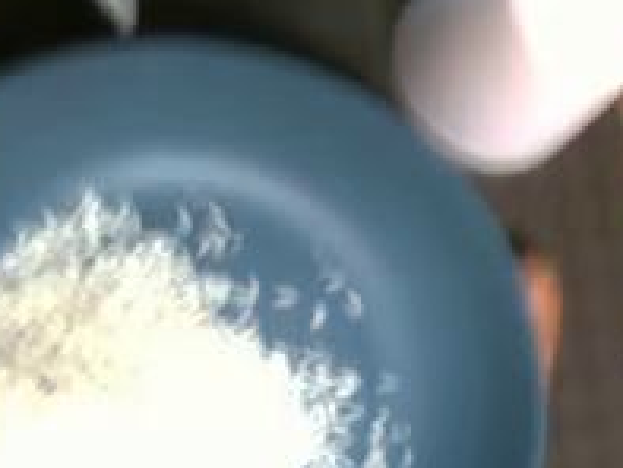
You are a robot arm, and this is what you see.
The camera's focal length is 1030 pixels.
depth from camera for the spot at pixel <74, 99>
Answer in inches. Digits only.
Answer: 12.8
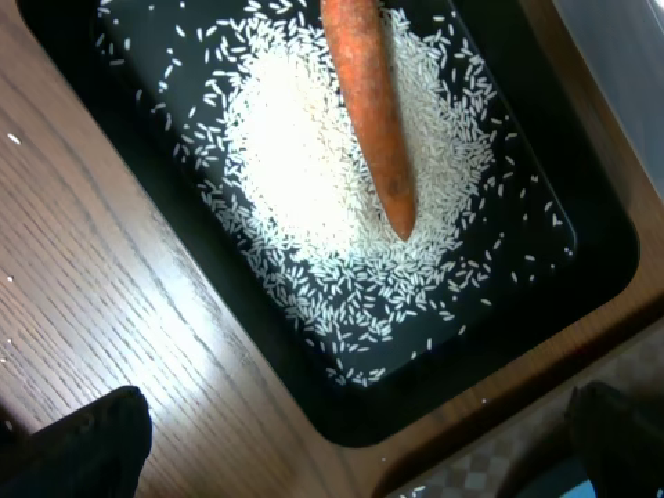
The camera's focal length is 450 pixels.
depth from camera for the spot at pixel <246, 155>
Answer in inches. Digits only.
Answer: 9.5
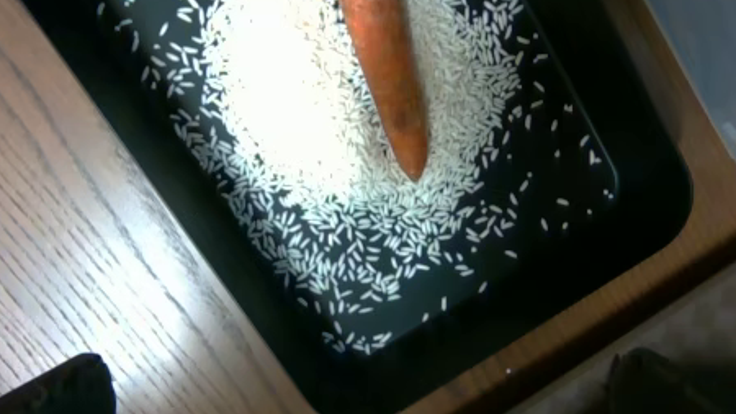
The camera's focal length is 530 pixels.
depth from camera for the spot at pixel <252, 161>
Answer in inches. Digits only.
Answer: 9.5
